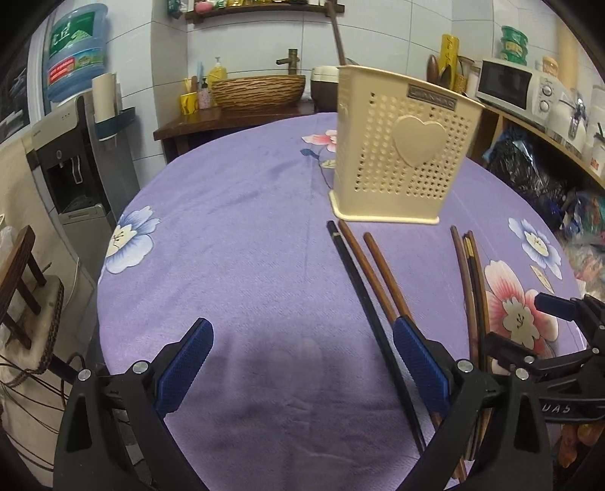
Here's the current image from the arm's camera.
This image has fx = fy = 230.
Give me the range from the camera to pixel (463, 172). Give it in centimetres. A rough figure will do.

39

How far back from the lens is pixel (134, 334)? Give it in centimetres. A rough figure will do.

13

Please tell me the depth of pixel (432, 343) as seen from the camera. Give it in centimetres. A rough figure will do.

8

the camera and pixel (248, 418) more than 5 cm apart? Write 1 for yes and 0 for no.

1

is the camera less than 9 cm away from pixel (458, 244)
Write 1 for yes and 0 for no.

0

